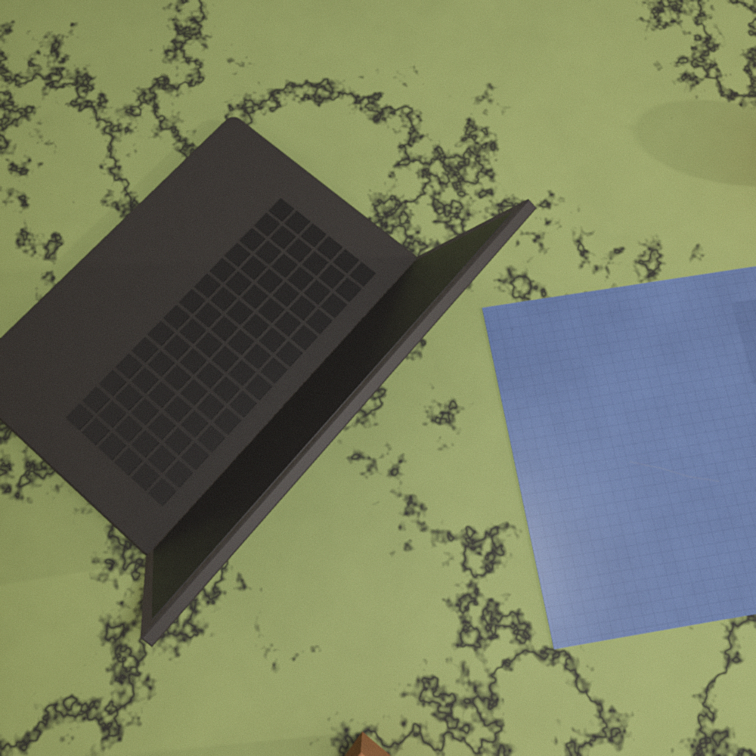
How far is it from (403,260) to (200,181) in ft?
0.646

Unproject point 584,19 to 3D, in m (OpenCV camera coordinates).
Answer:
(0.203, -0.352, 0.741)

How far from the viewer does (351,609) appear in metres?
0.595

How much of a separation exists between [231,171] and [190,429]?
0.238 m

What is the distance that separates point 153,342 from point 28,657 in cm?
26.5

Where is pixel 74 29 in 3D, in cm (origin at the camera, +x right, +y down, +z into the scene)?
(-29.5, -33.8, 73.4)

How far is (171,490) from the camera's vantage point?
60.6cm

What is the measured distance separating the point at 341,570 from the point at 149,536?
0.506 feet

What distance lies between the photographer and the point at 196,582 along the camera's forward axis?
0.404 metres

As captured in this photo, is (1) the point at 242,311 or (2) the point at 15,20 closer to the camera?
(1) the point at 242,311

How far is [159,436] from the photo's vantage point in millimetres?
617

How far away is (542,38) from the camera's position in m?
0.735

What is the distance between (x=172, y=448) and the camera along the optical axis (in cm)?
61.5

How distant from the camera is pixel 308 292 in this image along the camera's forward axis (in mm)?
651

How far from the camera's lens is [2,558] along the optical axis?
0.604 meters

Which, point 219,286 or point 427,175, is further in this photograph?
point 427,175

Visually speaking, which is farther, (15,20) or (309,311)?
(15,20)
